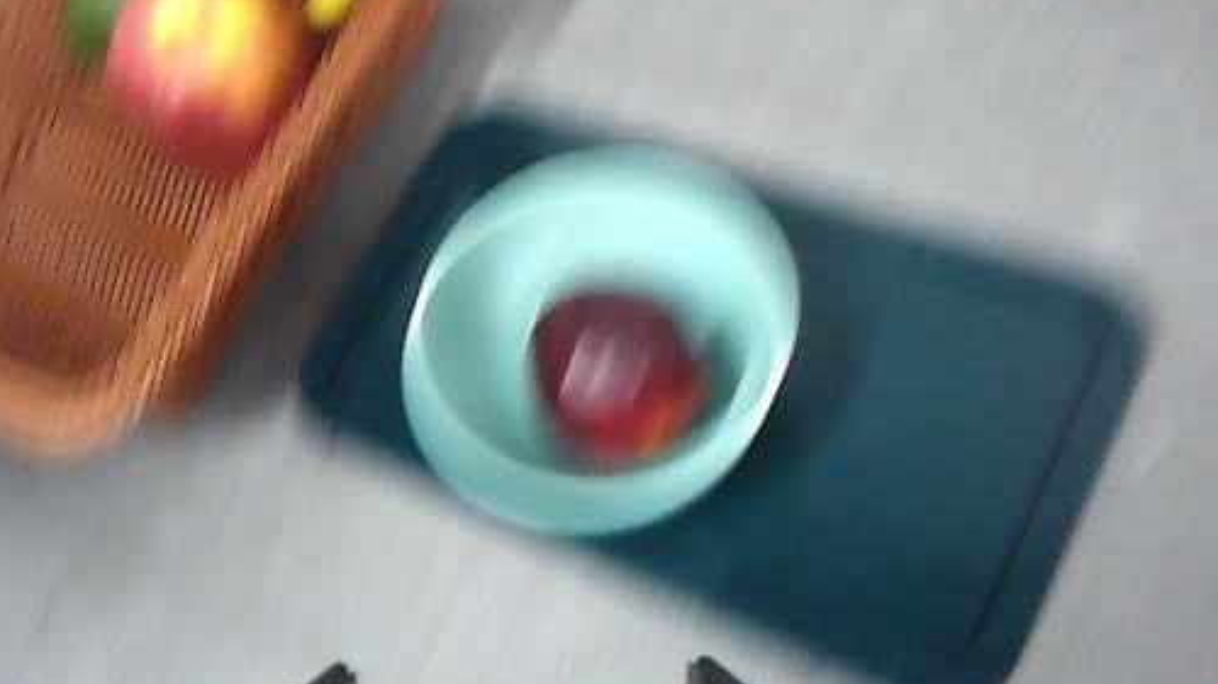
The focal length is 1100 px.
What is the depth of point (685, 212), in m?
0.354
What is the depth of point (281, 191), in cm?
39.1
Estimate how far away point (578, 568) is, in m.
0.376
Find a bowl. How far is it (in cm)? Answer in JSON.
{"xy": [476, 376], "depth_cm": 37.2}
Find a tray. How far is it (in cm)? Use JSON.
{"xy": [961, 466], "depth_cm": 35.4}
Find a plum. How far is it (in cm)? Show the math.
Location: (617, 376)
Endpoints: (573, 296), (661, 450)
Apparent span = sqrt((661 - 573)^2 + (450 - 296)^2) = 177 px
Real span ≈ 5.6 cm
Distance = focal length * real span / apparent span = 1100 * 5.6 / 177 = 34.8 cm
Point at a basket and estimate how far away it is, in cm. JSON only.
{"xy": [13, 247], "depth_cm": 47.0}
